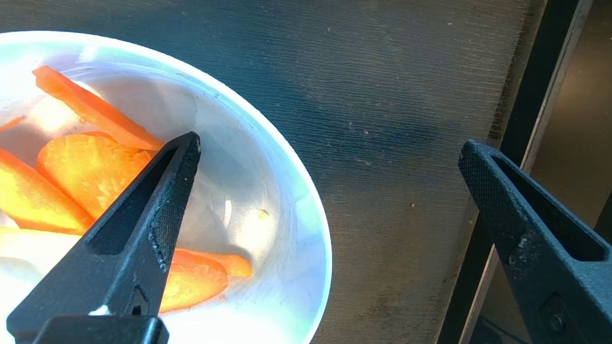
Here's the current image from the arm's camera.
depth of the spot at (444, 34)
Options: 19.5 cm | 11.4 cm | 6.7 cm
19.5 cm
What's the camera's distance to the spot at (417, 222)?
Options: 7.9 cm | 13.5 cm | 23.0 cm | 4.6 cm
23.0 cm
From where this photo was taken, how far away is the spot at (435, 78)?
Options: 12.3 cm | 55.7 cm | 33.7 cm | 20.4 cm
20.4 cm
